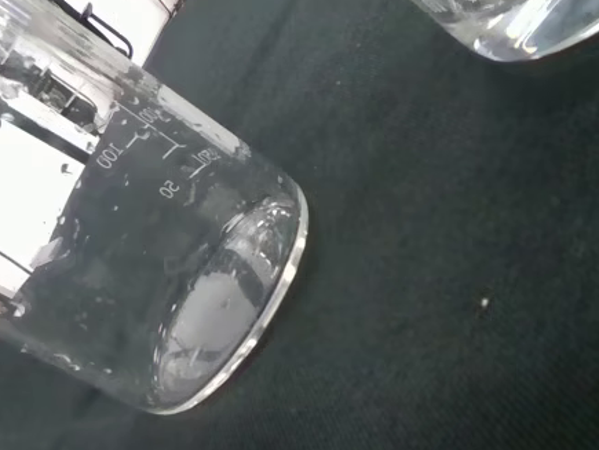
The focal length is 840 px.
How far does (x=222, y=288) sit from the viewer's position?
0.559ft

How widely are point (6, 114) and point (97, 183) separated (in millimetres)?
20

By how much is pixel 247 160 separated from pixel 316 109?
47 millimetres

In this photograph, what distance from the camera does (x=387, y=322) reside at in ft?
0.45

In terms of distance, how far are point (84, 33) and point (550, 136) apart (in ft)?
0.31

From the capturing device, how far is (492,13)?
0.14m

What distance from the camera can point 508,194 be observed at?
0.423 ft

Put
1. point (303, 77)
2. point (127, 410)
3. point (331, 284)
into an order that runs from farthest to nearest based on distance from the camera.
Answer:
point (303, 77) → point (127, 410) → point (331, 284)

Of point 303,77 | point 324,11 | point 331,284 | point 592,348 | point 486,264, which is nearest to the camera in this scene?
point 592,348

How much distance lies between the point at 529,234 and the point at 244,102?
0.19m

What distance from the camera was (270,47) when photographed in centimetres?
30.6

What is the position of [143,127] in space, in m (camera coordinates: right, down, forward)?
(-0.031, -0.020, 0.169)

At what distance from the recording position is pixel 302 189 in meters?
0.20

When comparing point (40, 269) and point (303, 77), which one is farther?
point (303, 77)

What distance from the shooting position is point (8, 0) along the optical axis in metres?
0.16

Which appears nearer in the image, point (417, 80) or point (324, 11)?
point (417, 80)

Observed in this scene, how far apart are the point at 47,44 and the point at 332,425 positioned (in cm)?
8.8

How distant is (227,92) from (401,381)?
215 mm

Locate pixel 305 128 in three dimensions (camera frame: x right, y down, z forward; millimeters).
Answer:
(1, -26, 224)

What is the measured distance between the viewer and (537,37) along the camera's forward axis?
0.14m

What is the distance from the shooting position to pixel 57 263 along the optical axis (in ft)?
0.53

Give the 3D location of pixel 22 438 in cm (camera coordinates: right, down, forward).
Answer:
(-9.1, 7.0, 27.6)

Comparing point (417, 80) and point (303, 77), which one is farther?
point (303, 77)
